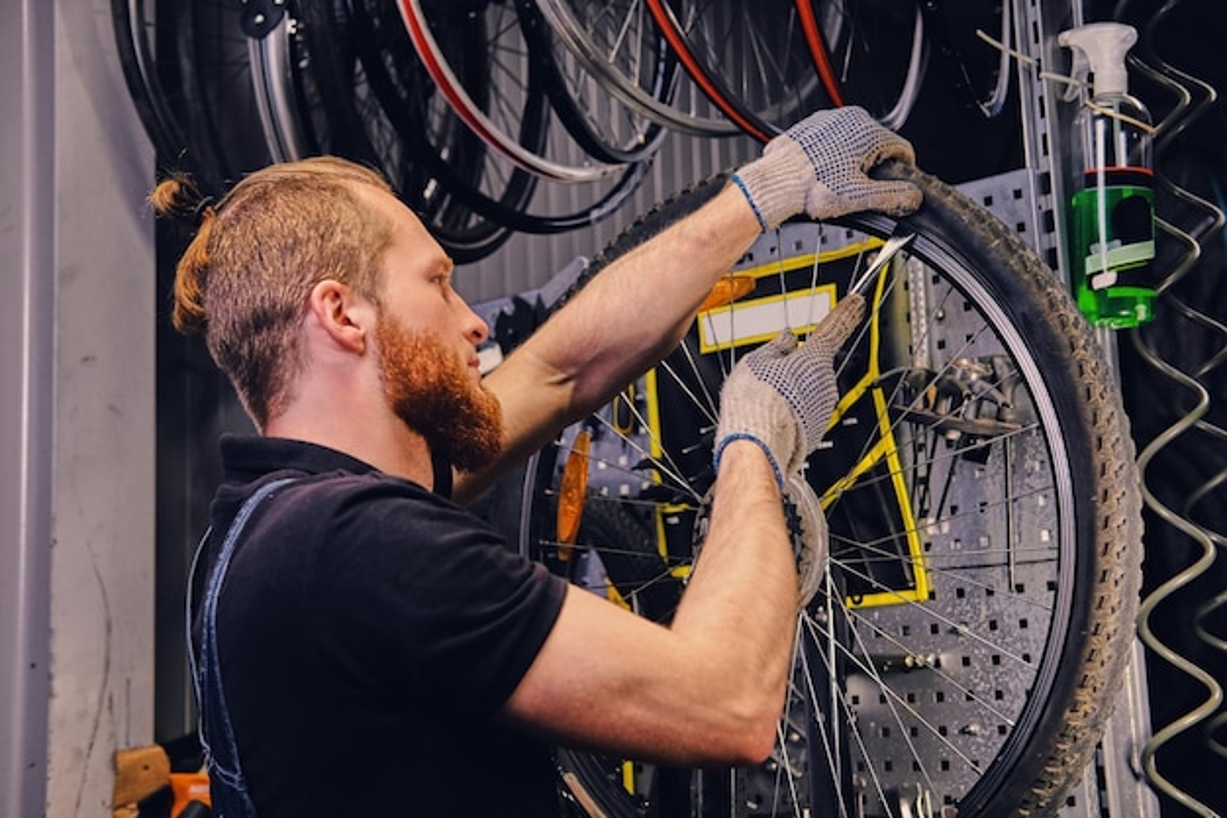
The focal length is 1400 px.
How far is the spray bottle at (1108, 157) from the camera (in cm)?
164.2
